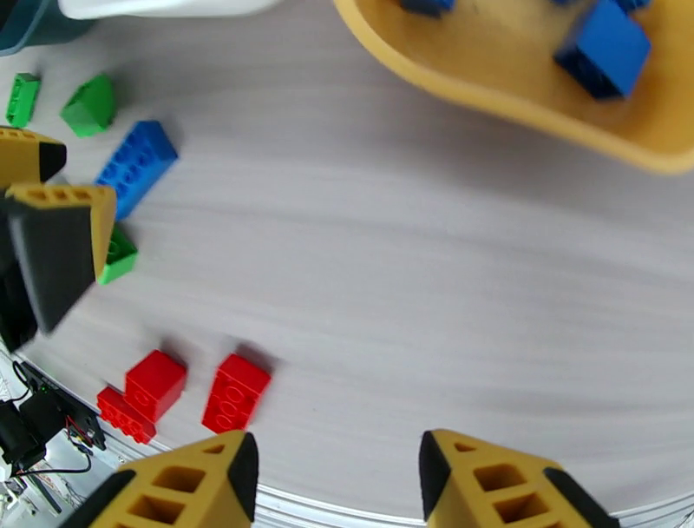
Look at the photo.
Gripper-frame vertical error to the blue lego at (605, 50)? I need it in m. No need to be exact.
0.12 metres up
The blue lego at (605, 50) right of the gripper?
Yes
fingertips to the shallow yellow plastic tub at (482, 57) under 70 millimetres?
No
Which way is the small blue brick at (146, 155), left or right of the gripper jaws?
Left
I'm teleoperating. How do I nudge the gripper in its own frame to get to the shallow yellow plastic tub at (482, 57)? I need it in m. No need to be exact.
0.06 metres to the right / 0.11 metres up / 0.11 metres forward
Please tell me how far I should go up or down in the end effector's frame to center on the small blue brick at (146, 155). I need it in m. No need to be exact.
0.06 metres up
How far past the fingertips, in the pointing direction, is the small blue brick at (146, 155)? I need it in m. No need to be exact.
0.13 metres
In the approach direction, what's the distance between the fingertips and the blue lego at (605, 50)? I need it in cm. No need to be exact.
7 centimetres
